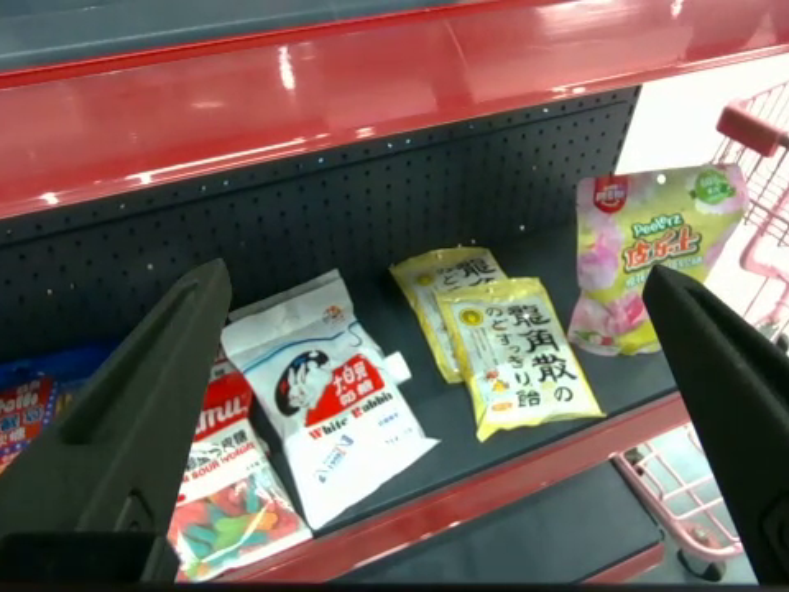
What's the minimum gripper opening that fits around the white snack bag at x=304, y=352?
11.9 centimetres.

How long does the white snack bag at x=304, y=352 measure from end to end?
21.2 centimetres.

